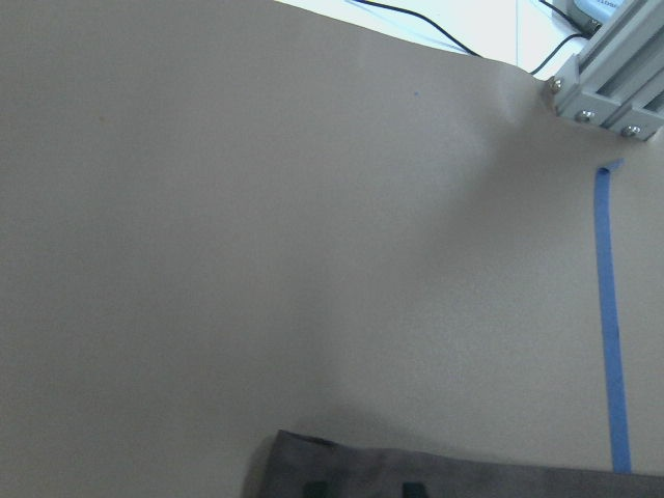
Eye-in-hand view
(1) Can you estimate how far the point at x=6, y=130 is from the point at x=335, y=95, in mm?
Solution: 167 mm.
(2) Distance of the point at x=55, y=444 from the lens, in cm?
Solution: 18.1 cm.
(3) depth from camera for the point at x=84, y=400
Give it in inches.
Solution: 7.4 in.
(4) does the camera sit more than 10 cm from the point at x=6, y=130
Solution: Yes.
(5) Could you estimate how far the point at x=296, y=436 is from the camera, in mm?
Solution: 199 mm.
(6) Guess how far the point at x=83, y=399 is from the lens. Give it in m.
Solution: 0.189 m.
